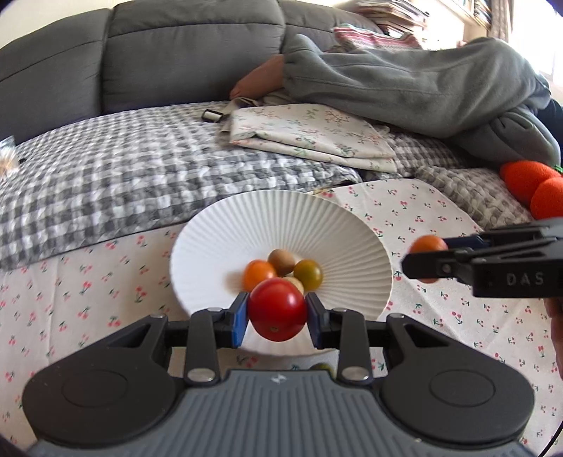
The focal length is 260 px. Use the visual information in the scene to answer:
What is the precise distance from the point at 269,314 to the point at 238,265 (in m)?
0.146

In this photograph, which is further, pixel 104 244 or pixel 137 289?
pixel 104 244

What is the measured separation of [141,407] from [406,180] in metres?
0.494

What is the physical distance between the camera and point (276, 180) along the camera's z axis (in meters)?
0.375

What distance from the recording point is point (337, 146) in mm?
454

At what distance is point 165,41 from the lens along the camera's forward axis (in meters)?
0.569

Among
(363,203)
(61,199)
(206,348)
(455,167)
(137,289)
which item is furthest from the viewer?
(455,167)

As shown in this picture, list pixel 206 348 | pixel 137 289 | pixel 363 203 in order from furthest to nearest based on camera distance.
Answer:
pixel 363 203 > pixel 137 289 > pixel 206 348

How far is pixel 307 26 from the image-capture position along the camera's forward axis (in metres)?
0.728

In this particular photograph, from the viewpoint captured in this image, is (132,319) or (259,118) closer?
(132,319)

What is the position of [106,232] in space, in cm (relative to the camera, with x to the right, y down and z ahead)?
(-22.0, -0.4, 28.4)

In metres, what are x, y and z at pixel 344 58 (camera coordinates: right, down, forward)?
(0.155, -0.417, 0.498)

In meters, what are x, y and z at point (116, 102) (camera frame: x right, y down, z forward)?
(-0.483, -0.401, 0.595)

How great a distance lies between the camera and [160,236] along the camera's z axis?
1.000 feet

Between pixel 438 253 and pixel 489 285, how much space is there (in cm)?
4.8

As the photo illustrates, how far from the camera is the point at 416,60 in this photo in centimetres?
50.9

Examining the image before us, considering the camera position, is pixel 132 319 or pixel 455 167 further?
pixel 455 167

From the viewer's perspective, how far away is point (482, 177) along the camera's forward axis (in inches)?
15.92

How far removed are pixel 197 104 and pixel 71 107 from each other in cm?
41.0

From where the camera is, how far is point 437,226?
0.351 metres

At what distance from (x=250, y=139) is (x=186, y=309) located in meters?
0.290

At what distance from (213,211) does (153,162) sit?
14.1cm

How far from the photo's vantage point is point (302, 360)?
0.209m
